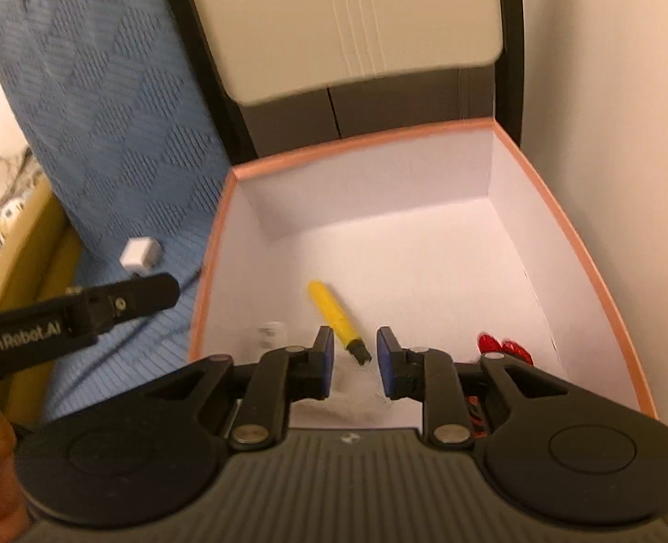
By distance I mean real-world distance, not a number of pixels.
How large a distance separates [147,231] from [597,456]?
22.22 inches

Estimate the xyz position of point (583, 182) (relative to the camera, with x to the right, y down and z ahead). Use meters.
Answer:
(0.355, -0.123, 0.380)

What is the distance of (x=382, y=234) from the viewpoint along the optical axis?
402 mm

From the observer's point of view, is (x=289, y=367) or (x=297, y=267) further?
(x=297, y=267)

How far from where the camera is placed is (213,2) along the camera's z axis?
23.3cm

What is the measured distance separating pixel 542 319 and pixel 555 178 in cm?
30.3

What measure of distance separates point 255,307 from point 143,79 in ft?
0.979

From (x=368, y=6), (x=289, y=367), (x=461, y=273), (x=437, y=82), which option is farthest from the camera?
(x=437, y=82)

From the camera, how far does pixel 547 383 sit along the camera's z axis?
0.069 m

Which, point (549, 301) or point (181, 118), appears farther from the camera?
point (181, 118)

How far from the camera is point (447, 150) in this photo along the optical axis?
1.140 ft

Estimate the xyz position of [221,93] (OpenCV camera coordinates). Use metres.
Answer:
(-0.118, -0.181, 0.305)

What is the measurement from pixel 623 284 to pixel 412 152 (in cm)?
32.9

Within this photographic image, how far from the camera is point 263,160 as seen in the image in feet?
1.167

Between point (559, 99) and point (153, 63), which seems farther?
point (559, 99)

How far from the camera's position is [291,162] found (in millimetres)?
354

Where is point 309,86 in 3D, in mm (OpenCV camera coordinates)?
(-26, -187, 311)

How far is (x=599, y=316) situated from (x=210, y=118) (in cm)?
42.5

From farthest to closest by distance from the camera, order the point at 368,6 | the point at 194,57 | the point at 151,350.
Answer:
the point at 151,350 > the point at 194,57 > the point at 368,6

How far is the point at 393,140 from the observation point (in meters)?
0.340

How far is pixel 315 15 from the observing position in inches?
9.95

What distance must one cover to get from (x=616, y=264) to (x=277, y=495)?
0.482 metres

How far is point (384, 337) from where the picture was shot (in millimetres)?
120
